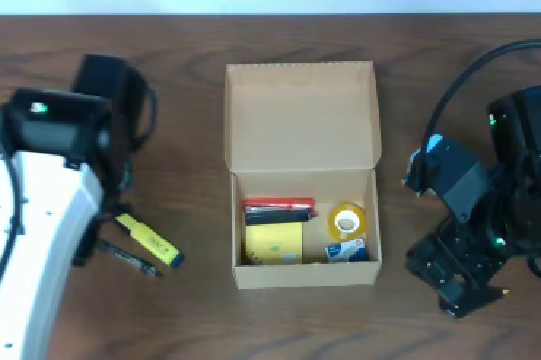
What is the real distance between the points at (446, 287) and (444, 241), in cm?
5.2
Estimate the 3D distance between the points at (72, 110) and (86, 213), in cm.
7.6
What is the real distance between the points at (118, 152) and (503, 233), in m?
0.32
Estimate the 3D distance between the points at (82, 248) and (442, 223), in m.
0.34
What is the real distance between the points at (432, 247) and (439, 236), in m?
0.02
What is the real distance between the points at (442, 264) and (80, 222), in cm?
32.1
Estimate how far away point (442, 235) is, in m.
0.59
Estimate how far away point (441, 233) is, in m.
0.59
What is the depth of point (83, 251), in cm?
64.2
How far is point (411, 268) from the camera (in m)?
0.68
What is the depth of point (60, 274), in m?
0.47
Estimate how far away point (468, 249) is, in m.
0.60
